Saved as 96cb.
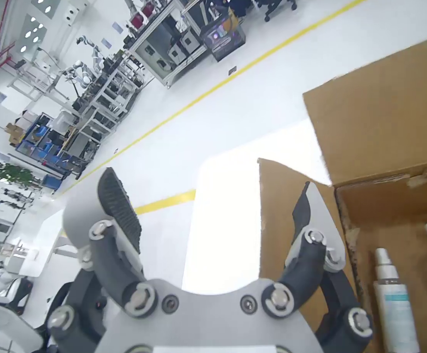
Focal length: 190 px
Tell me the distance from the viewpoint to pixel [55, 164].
14.9 feet
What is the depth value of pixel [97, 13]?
14.5 feet
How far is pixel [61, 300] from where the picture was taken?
4.7 feet
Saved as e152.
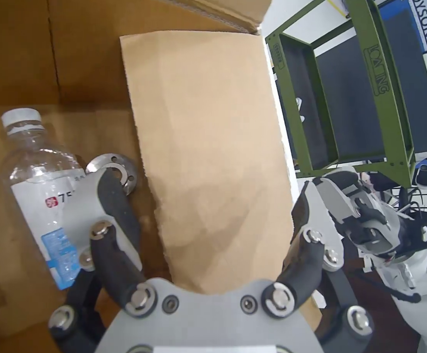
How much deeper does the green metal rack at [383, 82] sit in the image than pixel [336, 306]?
1.6 feet
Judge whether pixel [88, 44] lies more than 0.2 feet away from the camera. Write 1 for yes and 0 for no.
1
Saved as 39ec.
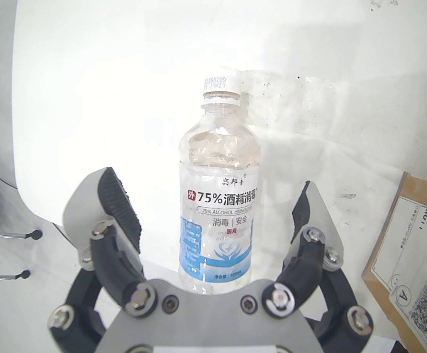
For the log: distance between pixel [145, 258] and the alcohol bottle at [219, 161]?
0.6 feet
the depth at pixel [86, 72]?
0.6 feet
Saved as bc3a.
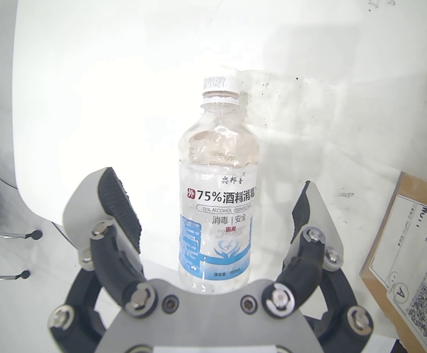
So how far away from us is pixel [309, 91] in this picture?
0.5 feet
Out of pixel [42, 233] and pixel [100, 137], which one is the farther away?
Pixel [42, 233]
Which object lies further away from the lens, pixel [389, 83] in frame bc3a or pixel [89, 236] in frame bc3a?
Pixel [389, 83] in frame bc3a
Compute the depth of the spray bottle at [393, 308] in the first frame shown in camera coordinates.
0.8 feet
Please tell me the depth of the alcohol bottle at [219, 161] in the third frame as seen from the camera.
0.4 feet
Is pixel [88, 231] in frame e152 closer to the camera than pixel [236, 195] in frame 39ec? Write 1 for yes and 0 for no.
1
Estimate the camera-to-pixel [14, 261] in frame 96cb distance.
9.8 feet
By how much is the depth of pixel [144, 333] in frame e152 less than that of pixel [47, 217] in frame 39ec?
0.7 feet
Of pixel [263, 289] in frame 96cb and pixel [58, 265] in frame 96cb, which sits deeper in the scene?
Pixel [58, 265] in frame 96cb
